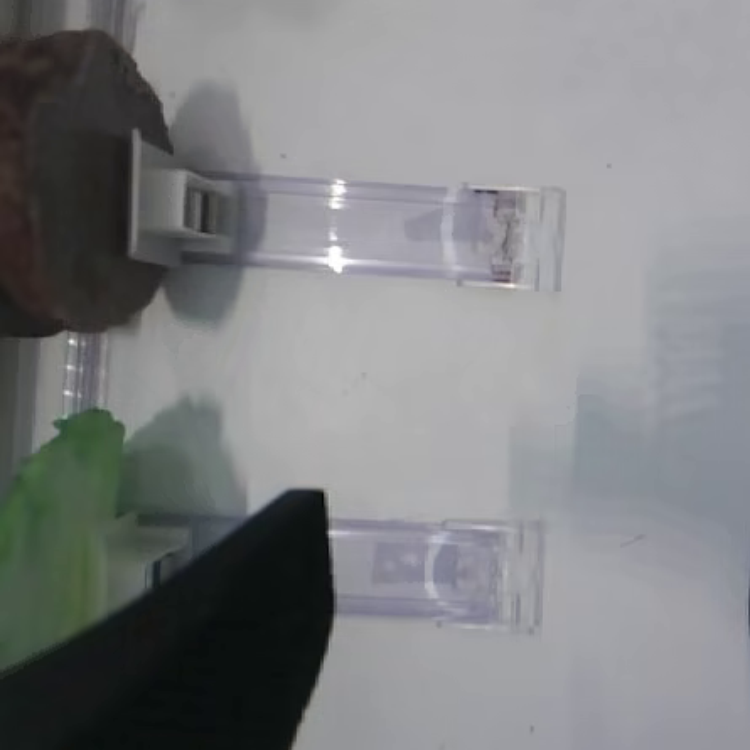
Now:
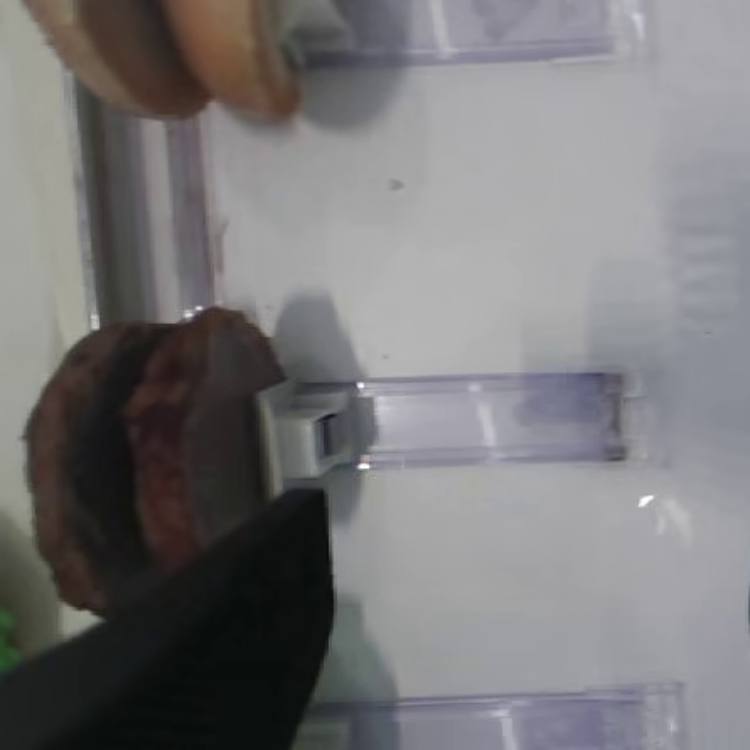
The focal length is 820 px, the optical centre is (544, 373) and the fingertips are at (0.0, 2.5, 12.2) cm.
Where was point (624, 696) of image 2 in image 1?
[483, 529]
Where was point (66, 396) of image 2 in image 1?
out of view
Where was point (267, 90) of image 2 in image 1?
out of view
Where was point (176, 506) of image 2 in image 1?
[11, 171]
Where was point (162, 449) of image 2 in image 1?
[8, 107]
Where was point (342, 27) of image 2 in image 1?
out of view
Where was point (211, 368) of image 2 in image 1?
[82, 70]
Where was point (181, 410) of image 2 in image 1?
[35, 83]
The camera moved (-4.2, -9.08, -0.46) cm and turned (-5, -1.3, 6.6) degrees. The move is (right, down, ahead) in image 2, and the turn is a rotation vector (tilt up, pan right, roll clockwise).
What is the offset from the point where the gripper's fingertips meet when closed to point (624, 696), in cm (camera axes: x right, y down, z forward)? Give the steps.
Same point in image 1: (483, 529)
Lens distortion: small
With the camera's turn undone = (483, 529) rotated by (5, 1.3, -6.6) degrees = (516, 461)
Disparity in y = 461 - 696 = -235 px
Pixels from centre = 461 - 373 = 88 px
Depth = (focal length × move down - pixels from centre × move ahead) / disparity = (820 × (-9.08) - 88 × (-0.46)) / (-235) = (-7445.6 - (-40.48)) / (-235) = -7405.12 / (-235) = 31.5 cm
Right of the camera = (x - centre x) × depth / focal length = (624 - 544) × 31.5 / 820 = 3.1 cm
Down from the camera = (y - centre y) × depth / focal length = (696 - 373) × 31.5 / 820 = 12.4 cm
From the fingertips = (right, down, depth) - fingertips = (3.1, 12.4, 31.5) - (0.0, 2.5, 12.2) = (3.1, 9.9, 19.3) cm
Is that point where the fingertips would close? no
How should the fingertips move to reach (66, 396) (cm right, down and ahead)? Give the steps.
Same point in image 1: out of view, so can't triangulate
Estimated depth ≈ 22.8 cm
Right of the camera ≈ -13.1 cm
Down from the camera ≈ 0.6 cm
From the fingertips = (right, down, depth) - fingertips = (-13.1, 0.6, 22.8) - (0.0, 2.5, 12.2) = (-13.1, -1.9, 10.6) cm
Is that point where the fingertips would close? no
